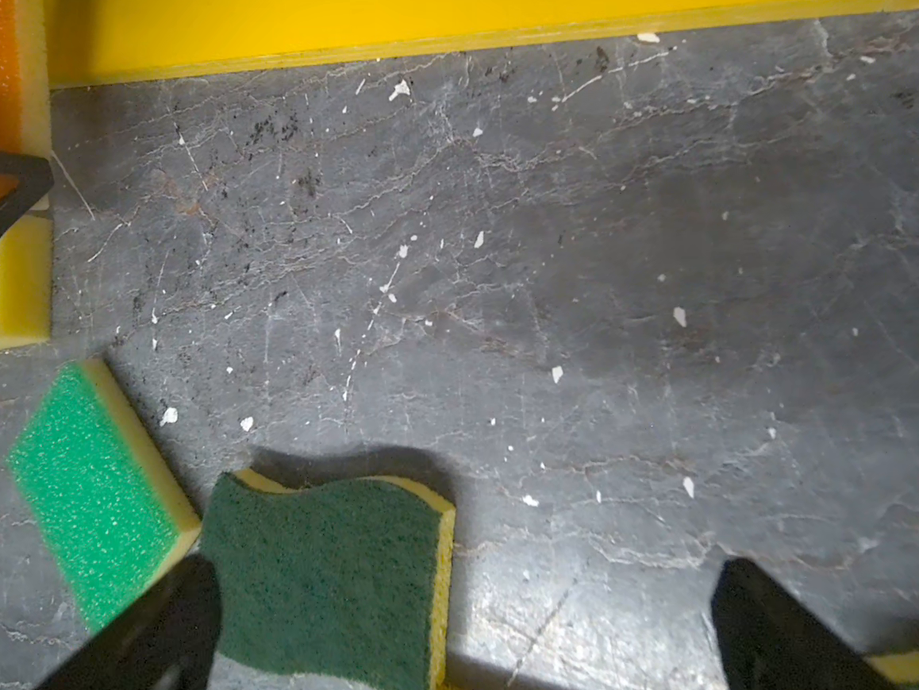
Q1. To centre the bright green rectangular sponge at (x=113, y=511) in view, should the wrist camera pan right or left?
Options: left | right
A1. left

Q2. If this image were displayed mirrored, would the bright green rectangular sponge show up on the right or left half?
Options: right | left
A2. right

